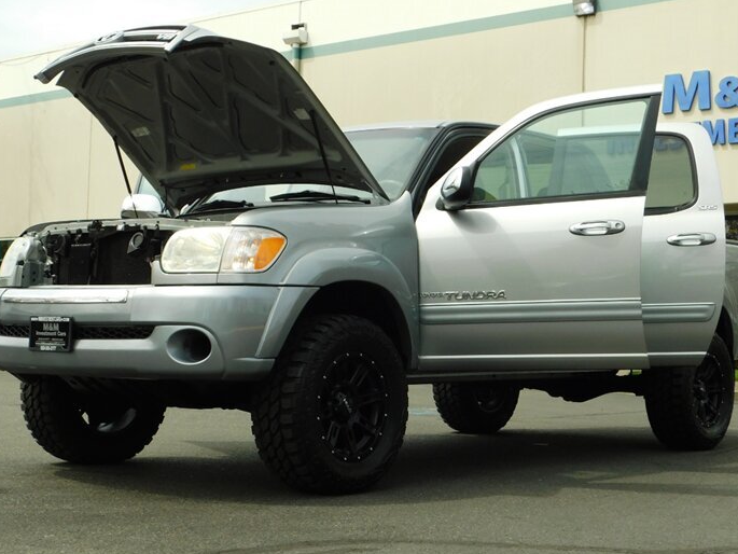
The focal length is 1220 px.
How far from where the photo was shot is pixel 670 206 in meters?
7.06

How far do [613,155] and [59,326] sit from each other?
3092 millimetres

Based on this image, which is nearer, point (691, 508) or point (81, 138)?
point (691, 508)

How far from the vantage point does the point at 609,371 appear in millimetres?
7646

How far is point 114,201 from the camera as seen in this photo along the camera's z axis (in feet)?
107

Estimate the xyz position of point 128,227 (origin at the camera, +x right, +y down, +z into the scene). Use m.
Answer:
(-1.14, -0.23, 5.78)

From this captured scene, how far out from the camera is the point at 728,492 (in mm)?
6185

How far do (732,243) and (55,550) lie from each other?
17.0 feet

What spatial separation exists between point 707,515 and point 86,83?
3.82 m

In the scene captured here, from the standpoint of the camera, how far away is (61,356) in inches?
224

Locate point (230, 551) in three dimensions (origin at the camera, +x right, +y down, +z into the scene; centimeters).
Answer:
(-51, 101, 452)

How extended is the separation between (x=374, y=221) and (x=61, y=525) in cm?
218

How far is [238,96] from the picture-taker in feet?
20.3

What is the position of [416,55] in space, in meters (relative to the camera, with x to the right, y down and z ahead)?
(1.00, -4.69, 25.77)

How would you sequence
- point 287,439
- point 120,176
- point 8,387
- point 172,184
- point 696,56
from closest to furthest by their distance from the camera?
point 287,439 < point 172,184 < point 8,387 < point 696,56 < point 120,176

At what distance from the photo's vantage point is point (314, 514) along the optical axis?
17.3 ft

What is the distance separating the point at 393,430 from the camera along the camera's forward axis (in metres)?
5.95

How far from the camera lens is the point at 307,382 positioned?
5.52m

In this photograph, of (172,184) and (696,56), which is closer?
(172,184)

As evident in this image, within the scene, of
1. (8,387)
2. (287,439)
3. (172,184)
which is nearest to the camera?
(287,439)

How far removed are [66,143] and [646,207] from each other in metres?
29.1

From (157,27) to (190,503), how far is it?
7.51 ft

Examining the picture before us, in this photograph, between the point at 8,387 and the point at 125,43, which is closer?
the point at 125,43
